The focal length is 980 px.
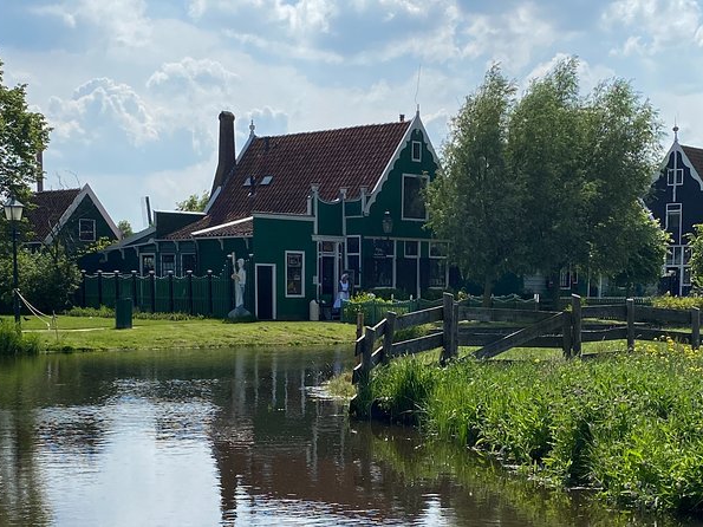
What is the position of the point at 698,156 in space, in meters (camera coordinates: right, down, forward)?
(18.54, -5.71, 52.69)

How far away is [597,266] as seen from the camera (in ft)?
128

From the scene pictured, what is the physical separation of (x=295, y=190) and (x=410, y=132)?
5.35 meters

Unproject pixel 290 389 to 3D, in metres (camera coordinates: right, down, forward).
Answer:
(-1.10, 2.25, 17.57)

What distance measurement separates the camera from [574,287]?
4808 cm

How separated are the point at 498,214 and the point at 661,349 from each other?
68.3 ft

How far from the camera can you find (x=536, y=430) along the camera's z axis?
10.5 m

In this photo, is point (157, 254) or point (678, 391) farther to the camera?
point (157, 254)

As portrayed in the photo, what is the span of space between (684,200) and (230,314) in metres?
28.2

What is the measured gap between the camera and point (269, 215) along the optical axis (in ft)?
117

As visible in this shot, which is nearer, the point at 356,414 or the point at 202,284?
the point at 356,414

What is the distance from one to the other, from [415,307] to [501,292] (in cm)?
1145

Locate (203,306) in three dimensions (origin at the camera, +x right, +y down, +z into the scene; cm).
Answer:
(-548, 160, 3641)

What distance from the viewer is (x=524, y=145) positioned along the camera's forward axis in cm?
3676

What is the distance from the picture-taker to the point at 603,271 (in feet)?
128

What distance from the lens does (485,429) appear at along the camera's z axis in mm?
11501

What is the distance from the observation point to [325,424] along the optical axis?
13614mm

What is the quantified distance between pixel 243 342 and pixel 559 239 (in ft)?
47.2

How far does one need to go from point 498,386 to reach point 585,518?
3.34 meters

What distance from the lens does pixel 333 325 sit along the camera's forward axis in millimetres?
32308

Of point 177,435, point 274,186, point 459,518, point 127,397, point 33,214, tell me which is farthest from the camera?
point 33,214

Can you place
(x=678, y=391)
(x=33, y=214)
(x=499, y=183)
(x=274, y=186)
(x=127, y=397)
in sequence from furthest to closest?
(x=33, y=214) → (x=274, y=186) → (x=499, y=183) → (x=127, y=397) → (x=678, y=391)

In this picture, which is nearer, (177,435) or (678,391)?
(678,391)
